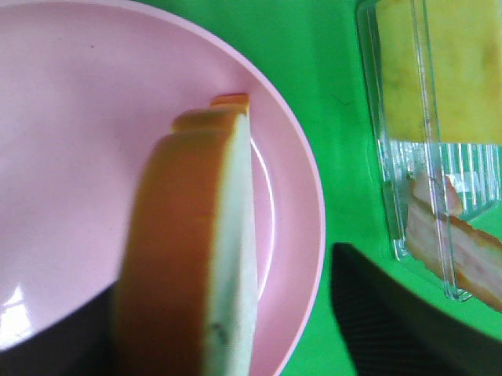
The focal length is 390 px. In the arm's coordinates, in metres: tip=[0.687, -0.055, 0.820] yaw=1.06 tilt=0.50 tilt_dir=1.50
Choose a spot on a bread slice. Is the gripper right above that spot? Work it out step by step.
Bread slice: pixel (184, 258)
Where the gripper would land: (172, 209)
Error right in the image ≈ -0.035 m, after correcting for the viewing angle (in raw pixels, the point is right of the landing spot)
Error up in the image ≈ 0.025 m, after correcting for the viewing angle (in raw pixels, the point is below the landing spot)
Image right, in the arm's axes = (cos(yaw), sin(yaw)) = (cos(1.06), sin(1.06)) = (0.489, 0.872)
Image up, in the arm's axes = (-sin(yaw), cos(yaw)) = (-0.872, 0.489)
Move = error right × image right + error up × image up = -0.035 × (0.489, 0.872) + 0.025 × (-0.872, 0.489) = (-0.039, -0.018) m
Goal = tip + move = (0.687, -0.055) + (-0.039, -0.018) = (0.648, -0.073) m
Distance to move = √((-0.039)² + (-0.018)²) = 0.043 m
Lined up (within 0.02 m)? 0.043 ≥ 0.02, so no
